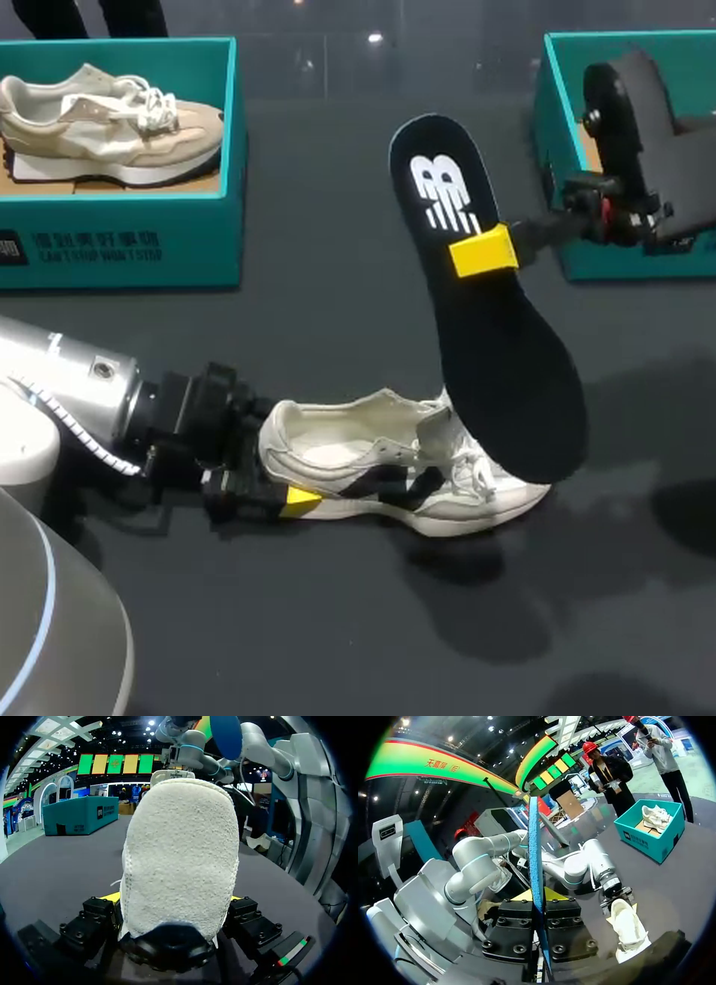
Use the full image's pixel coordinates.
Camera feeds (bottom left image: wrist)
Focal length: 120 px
Query: the depth at the shoe at (179, 857)? Measure in centimetres.
Result: 5.1 centimeters
Query: the depth at pixel (149, 759)? Measure in centimetres.
Result: 409.0 centimeters
Query: the depth at pixel (180, 920)? Measure in centimetres.
Result: 4.7 centimeters
Query: the depth at pixel (245, 853)? Measure in centimetres.
Result: 33.4 centimeters
Query: the depth at pixel (124, 776)? Measure in centimetres.
Result: 416.6 centimeters
Query: the depth at pixel (202, 856)? Measure in centimetres.
Result: 5.1 centimeters
Query: Can you tell me whether pixel (184, 776) or pixel (112, 773) is closer to the camera?
Result: pixel (184, 776)
Query: Find the distance between pixel (180, 920) and the shoe at (179, 857). Measure in centimetres.
Result: 2.9 centimeters
